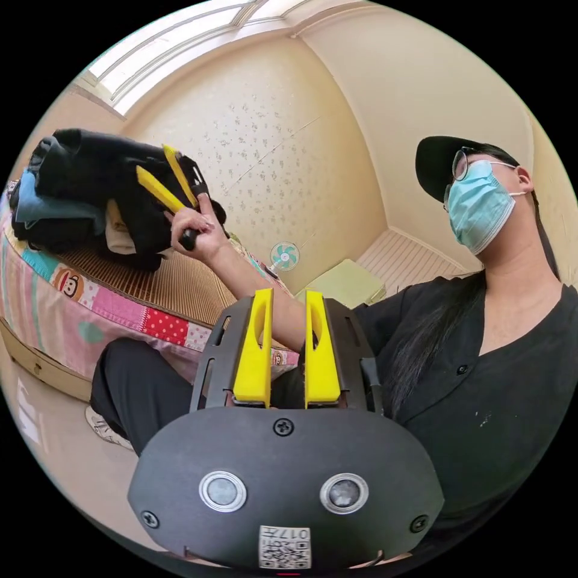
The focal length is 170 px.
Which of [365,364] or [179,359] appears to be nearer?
[365,364]

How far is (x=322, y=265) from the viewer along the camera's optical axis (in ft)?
9.123

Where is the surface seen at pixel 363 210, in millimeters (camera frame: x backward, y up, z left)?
(-2519, 1419, -1207)

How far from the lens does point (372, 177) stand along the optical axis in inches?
87.10

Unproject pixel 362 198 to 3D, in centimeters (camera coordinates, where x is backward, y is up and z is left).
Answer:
(-237.1, 155.0, -113.2)

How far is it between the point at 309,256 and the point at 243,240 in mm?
1045

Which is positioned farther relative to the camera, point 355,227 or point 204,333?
point 355,227

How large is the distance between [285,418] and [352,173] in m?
2.831

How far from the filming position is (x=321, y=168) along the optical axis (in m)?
1.819

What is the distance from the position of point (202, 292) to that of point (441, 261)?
352.1cm

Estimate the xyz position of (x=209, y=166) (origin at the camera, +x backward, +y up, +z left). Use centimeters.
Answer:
(-129.5, 128.1, 82.5)

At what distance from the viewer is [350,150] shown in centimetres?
179.4

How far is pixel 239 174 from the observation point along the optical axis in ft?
4.889

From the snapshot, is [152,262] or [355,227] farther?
[355,227]

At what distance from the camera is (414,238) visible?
267.0 cm

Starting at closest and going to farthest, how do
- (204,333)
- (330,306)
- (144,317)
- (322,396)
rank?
(322,396), (330,306), (144,317), (204,333)

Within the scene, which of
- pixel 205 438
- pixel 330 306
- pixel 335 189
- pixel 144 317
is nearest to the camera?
pixel 205 438

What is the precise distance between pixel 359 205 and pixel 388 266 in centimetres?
120.3

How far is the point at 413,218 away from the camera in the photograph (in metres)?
2.317

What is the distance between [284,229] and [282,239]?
0.142m

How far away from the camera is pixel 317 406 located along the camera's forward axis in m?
0.060

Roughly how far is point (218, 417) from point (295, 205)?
89.36 inches

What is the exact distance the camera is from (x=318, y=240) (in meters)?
2.456
